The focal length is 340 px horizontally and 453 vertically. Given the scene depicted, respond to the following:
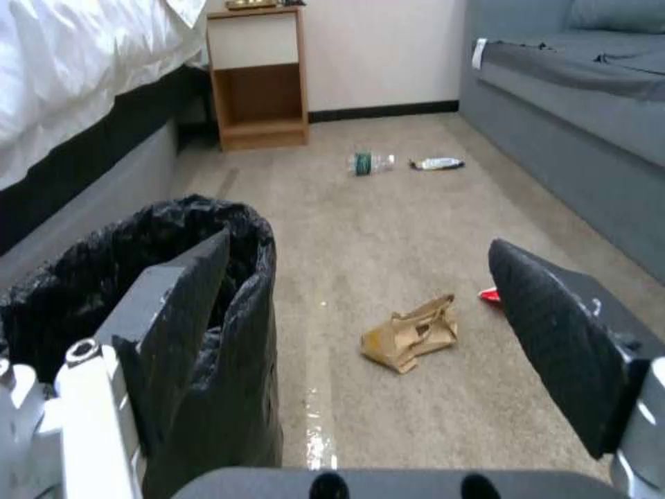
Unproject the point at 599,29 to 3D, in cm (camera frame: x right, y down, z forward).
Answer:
(107.1, -65.6, 132.8)

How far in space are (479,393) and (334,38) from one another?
153.1 cm

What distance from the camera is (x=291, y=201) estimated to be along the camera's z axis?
1137 mm

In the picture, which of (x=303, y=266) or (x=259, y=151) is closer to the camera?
(x=303, y=266)

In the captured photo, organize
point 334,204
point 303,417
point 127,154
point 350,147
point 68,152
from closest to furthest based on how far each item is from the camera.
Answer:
point 303,417 → point 68,152 → point 127,154 → point 334,204 → point 350,147

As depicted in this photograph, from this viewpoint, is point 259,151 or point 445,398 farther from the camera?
point 259,151

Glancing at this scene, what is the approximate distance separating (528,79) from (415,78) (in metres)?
0.772

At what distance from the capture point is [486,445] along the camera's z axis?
1.606 ft

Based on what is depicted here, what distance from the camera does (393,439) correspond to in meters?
0.506

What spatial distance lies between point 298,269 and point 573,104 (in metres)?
0.808

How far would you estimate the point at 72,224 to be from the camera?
656 millimetres

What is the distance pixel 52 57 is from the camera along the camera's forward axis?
0.597 metres

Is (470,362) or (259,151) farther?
(259,151)

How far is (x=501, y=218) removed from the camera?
38.32 inches

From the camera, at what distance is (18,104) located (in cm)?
51.8

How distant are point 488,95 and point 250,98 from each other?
1153 millimetres

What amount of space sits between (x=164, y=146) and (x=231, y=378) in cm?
108.6

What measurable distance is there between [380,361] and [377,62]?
145.5 cm

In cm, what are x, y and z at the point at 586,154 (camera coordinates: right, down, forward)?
(67.0, -18.6, 87.4)

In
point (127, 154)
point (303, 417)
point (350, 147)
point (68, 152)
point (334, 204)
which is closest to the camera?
point (303, 417)

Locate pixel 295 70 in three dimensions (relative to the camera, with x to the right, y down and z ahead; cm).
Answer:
(-18.2, -68.8, 172.9)

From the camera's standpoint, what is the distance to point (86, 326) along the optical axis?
397 mm

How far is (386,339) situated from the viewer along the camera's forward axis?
60.9 cm
